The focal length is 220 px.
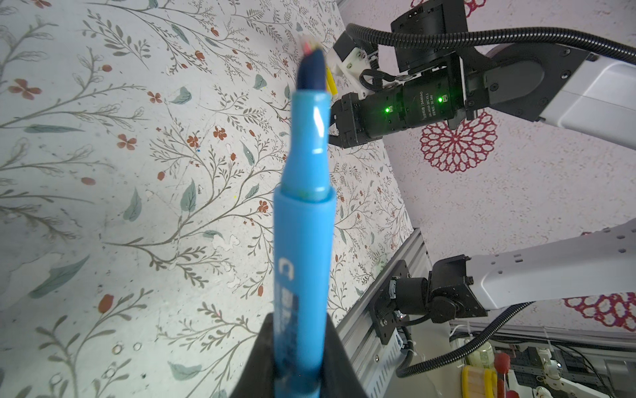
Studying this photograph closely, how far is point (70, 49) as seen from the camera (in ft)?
0.59

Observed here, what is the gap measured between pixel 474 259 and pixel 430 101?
25.9cm

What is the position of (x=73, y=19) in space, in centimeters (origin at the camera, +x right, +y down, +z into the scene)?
(-19.0, -14.1, 18.7)

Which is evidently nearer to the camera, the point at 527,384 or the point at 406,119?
the point at 406,119

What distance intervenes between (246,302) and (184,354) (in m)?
0.07

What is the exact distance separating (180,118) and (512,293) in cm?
47.0

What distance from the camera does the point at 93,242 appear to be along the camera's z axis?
16.1 centimetres

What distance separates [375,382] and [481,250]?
474 mm

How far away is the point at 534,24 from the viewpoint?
1.610 ft

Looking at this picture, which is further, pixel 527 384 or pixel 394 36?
pixel 527 384

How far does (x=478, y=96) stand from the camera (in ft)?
0.75

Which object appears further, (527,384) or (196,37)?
(527,384)

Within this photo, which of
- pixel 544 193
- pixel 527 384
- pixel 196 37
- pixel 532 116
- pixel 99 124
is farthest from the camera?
pixel 527 384

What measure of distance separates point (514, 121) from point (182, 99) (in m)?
0.70

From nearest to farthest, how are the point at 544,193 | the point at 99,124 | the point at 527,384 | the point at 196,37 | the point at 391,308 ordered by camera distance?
the point at 99,124, the point at 196,37, the point at 391,308, the point at 544,193, the point at 527,384

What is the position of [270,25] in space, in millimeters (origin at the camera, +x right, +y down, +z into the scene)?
(-51, -285, 396)

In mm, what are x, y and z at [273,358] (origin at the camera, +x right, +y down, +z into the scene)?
(-7, 44, 65)

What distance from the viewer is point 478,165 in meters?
0.58

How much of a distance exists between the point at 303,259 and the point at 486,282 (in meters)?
0.39

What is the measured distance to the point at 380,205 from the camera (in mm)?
536

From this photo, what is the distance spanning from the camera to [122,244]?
0.17 metres

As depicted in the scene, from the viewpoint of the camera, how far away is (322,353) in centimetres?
6.7

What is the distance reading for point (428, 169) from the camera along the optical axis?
2.149 feet
